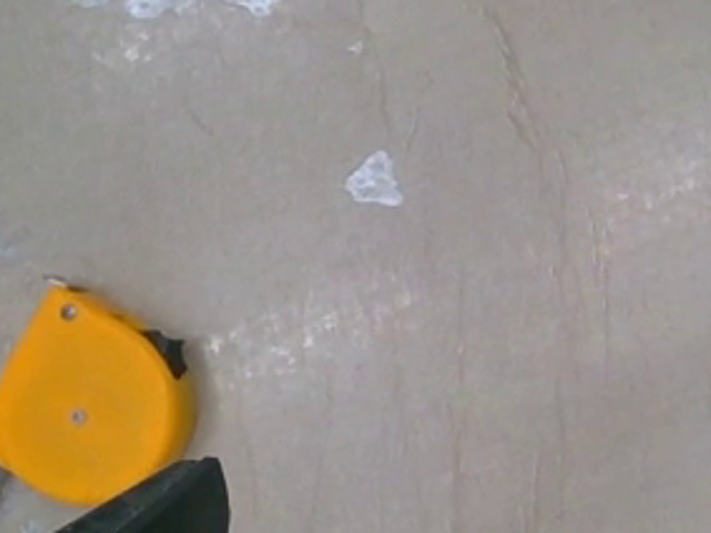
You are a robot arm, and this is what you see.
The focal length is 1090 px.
Along the camera's viewing axis, the point at [327, 23] is 14 in out.
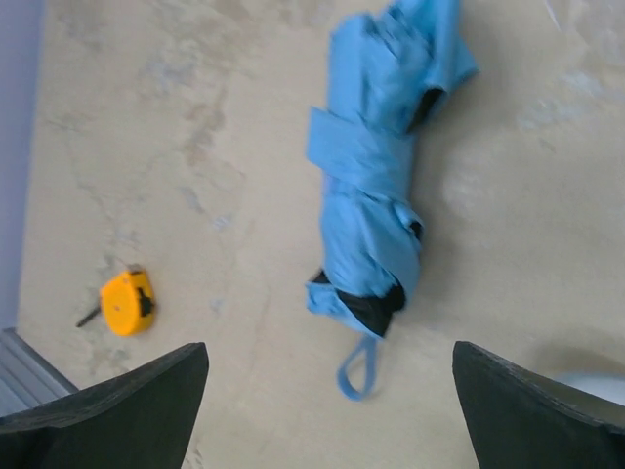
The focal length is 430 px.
Along the camera's viewing axis, the point at [179, 269] is 15 in out.
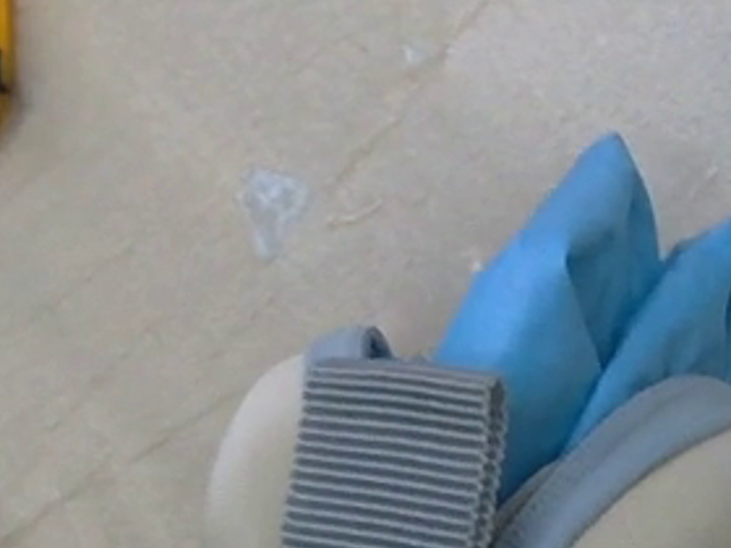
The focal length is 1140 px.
Along the camera's viewing axis, the point at [241, 290] is 9 in out.
